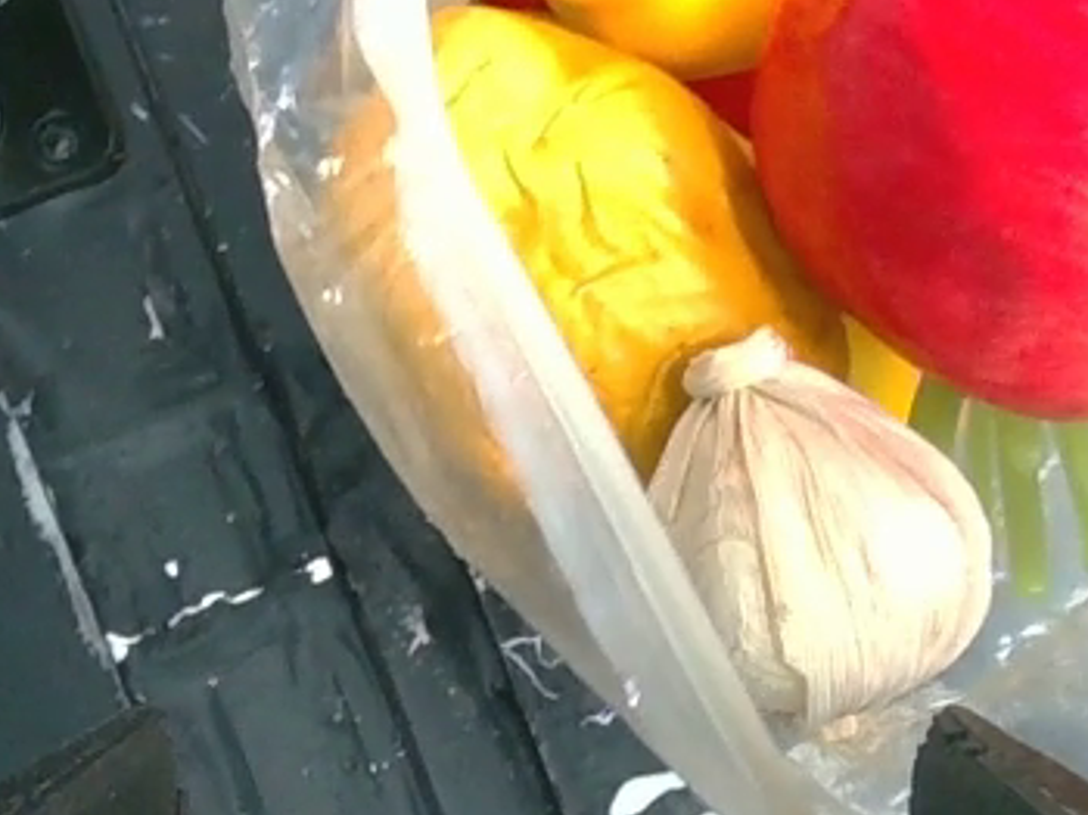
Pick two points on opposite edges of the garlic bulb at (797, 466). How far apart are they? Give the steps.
True size ≈ 5.0 cm
Edges: (734, 342), (912, 691)
Size in the image = √((912 − 734)² + (691 − 342)²) = 392 px
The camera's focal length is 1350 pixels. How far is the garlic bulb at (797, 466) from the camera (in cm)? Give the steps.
Depth = focal length × true size ÷ size in the image = 1350 × 5.0 ÷ 392 = 17.2 cm
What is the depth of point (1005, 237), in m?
0.149
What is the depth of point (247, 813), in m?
0.350
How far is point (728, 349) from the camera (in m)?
0.177
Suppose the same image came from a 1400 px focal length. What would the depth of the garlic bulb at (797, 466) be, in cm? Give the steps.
Depth = focal length × true size ÷ size in the image = 1400 × 5.0 ÷ 392 = 17.9 cm
